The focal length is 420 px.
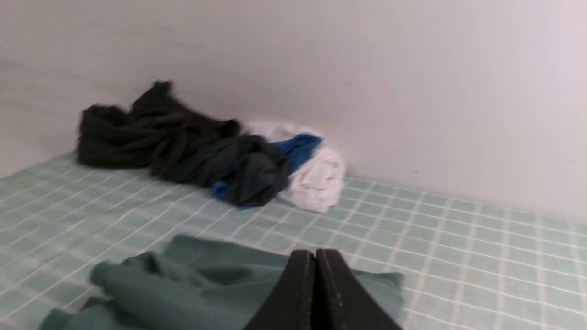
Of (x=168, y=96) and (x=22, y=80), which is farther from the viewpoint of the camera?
(x=22, y=80)

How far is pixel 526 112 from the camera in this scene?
660 millimetres

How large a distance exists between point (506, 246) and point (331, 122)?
0.382m

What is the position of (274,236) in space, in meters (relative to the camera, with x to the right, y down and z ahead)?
(-0.043, 0.099, 0.642)

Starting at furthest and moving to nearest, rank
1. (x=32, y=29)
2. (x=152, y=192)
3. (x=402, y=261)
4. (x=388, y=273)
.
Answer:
(x=32, y=29) > (x=152, y=192) > (x=402, y=261) > (x=388, y=273)

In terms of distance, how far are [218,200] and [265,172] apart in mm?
101

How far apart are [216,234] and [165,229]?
84 millimetres

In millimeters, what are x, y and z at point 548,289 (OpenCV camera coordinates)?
(318, 151, 539)

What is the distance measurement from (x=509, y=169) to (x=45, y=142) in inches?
40.38

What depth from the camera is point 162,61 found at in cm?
95.9

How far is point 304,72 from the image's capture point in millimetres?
810

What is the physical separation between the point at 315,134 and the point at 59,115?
31.90 inches

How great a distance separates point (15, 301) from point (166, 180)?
1.143 ft

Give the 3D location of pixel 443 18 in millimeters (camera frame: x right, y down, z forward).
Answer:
(222, -243, 657)

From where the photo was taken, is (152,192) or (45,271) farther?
(152,192)

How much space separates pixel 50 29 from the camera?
1089mm

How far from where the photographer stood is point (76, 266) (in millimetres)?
576

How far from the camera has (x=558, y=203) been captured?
2.284ft

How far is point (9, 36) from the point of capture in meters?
1.191

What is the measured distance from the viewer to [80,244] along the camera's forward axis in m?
0.623

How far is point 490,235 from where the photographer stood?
65.6cm

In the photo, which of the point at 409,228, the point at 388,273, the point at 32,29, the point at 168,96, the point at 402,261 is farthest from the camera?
the point at 32,29

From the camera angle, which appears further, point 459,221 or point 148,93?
point 148,93
